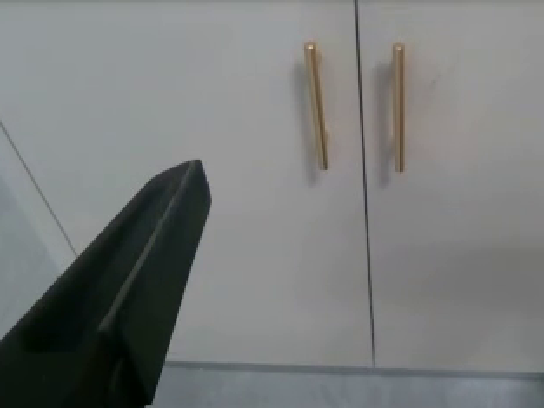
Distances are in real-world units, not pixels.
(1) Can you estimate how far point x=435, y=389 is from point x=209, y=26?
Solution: 0.758 m
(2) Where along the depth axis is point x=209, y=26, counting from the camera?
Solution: 0.557 m
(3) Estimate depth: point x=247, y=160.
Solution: 0.664 m
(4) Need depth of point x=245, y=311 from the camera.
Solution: 0.873 m
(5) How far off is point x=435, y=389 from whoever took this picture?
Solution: 0.986 m
